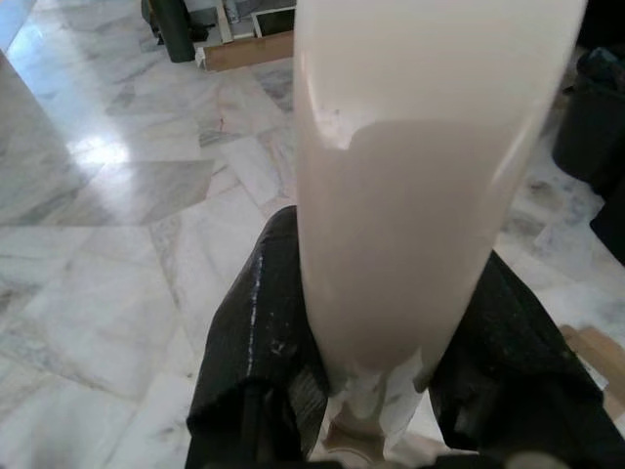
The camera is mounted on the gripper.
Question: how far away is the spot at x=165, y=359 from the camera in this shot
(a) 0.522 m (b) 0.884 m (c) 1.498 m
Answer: (b)

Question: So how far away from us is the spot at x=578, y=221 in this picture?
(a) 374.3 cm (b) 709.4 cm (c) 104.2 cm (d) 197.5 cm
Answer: (c)

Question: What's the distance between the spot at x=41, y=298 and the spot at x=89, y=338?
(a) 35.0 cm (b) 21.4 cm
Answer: (b)

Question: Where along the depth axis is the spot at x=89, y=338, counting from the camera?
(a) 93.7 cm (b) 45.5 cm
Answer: (a)

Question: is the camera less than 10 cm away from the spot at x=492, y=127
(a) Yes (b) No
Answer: (a)

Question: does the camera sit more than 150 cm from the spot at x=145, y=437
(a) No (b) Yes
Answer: (a)

